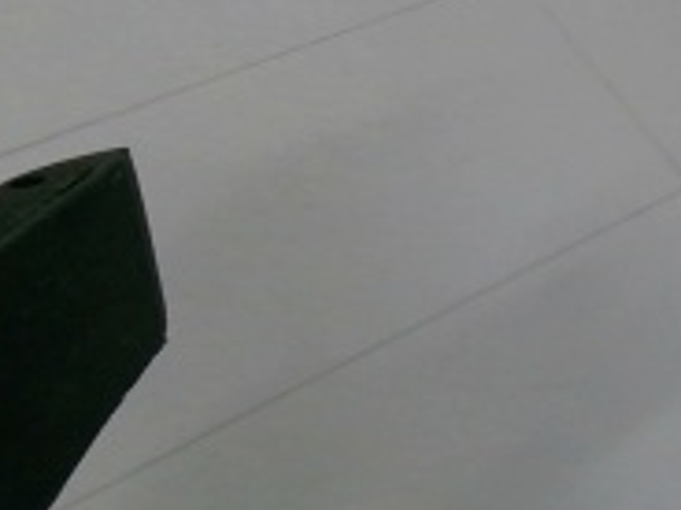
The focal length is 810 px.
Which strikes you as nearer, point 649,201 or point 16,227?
point 16,227

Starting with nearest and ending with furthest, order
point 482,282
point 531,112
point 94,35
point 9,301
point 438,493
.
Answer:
point 9,301
point 438,493
point 482,282
point 531,112
point 94,35

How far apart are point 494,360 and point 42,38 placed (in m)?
0.15

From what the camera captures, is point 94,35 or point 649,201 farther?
point 94,35

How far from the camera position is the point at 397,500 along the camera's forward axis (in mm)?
171

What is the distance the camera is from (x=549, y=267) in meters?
0.20

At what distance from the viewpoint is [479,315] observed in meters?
0.19

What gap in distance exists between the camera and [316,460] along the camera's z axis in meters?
0.18

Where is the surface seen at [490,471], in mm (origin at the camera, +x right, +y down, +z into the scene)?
(33, 47, 172)

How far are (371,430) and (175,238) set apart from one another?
0.07 metres

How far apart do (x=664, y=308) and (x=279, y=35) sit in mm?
132

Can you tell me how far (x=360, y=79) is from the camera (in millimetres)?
228

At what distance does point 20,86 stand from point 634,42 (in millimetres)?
172

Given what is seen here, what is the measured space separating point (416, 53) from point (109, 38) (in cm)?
8.6

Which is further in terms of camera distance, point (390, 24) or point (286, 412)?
point (390, 24)

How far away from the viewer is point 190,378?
188 millimetres

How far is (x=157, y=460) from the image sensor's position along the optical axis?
0.18 metres

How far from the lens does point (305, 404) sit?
18.3 centimetres

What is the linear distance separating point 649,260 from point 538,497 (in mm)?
67

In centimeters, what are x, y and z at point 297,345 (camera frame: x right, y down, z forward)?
(-0.9, 2.1, 19.0)

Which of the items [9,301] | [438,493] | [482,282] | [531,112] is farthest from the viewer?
[531,112]

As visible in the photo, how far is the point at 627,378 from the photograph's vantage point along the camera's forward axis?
179mm

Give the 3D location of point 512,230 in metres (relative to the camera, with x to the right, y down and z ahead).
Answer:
(0.044, -0.006, 0.201)
